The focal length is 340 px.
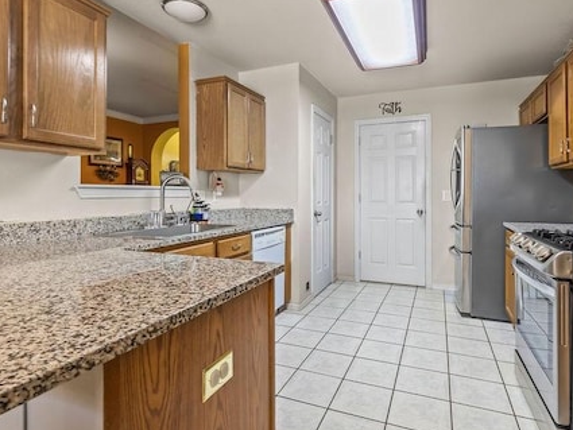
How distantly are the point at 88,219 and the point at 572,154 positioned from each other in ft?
10.3

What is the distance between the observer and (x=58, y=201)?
202 cm

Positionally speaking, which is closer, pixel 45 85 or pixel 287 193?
pixel 45 85

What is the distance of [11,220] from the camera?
5.98 feet

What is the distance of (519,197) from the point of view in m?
2.73

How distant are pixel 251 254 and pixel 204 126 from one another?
1.17m

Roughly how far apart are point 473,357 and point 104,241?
2355 millimetres

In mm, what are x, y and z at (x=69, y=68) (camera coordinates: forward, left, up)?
(1713, 1037, 714)

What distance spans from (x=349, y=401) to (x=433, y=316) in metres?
1.55

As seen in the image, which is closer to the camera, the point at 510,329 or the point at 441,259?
the point at 510,329

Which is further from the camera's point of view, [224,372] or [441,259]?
[441,259]

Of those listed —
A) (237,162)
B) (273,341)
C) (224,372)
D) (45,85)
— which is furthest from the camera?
(237,162)

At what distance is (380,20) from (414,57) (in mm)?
721

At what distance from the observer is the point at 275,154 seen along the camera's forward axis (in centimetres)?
342

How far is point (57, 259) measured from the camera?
126 centimetres

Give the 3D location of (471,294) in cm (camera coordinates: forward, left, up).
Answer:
(291, -164, -69)

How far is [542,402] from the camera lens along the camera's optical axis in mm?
1502

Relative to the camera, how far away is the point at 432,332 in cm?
266

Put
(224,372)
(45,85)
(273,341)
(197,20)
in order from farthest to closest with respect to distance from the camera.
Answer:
(197,20) > (45,85) > (273,341) > (224,372)

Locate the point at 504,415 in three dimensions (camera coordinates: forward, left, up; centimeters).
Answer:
(166, -110, -100)

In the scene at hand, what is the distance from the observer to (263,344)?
0.99m

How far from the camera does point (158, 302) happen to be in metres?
0.71

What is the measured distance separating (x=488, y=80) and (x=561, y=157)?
1.64m
